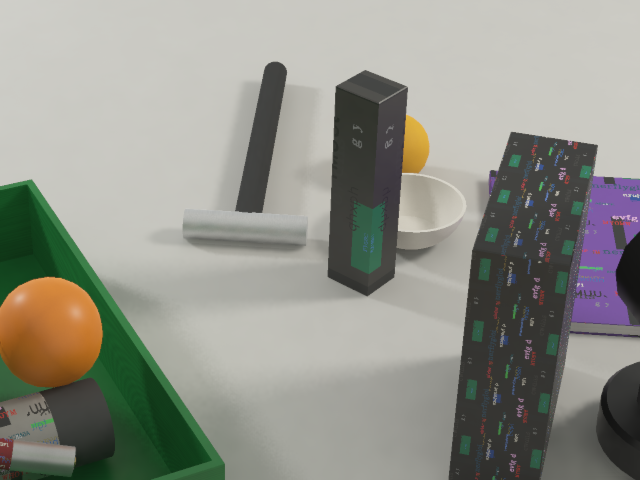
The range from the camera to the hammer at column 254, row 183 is 141.7 centimetres.
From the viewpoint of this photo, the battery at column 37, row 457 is 104.6 centimetres away.
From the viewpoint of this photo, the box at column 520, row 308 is 102.5 centimetres away.
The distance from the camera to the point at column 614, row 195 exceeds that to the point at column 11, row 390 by 25.3 centimetres.
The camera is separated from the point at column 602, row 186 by 145.8 centimetres.
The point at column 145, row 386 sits 112.8 centimetres from the camera.
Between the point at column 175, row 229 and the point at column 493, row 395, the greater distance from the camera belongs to the point at column 175, row 229.
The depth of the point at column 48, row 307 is 107.7 centimetres.
